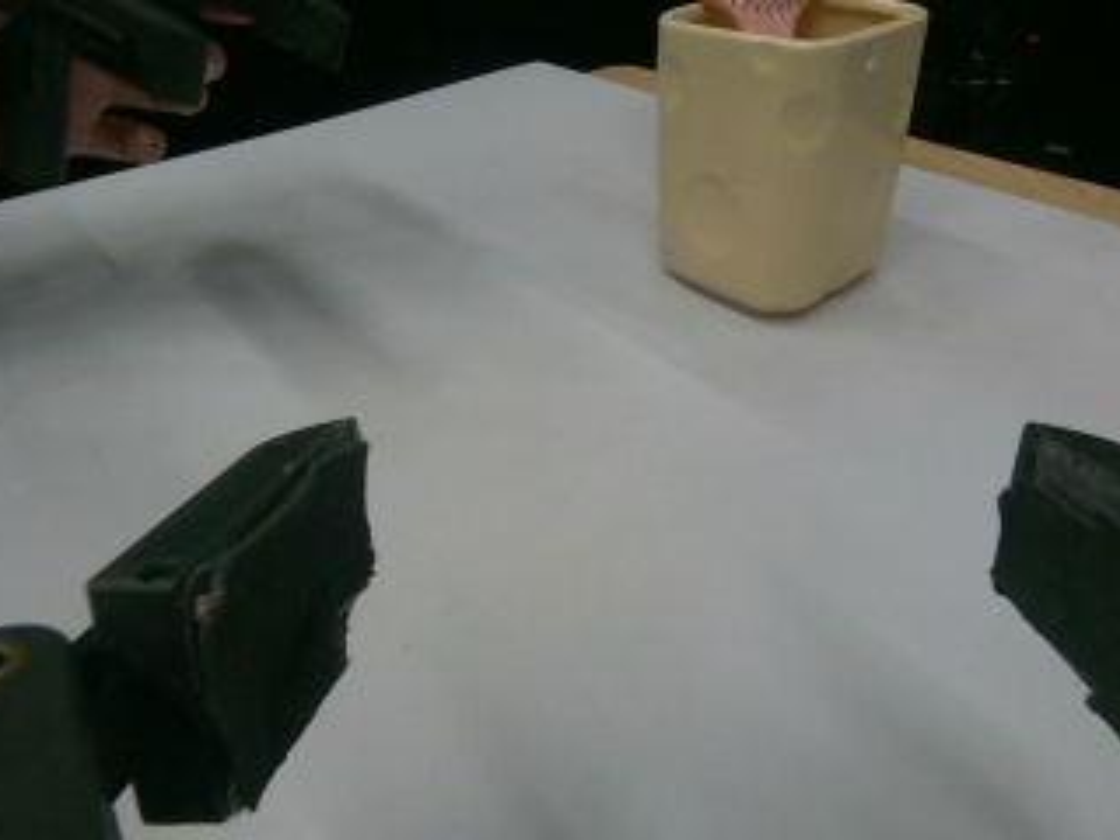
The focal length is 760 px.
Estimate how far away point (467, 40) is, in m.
0.695
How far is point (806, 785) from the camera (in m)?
0.170
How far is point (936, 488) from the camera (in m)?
0.240
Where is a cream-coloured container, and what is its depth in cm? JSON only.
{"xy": [782, 124], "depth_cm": 26.5}
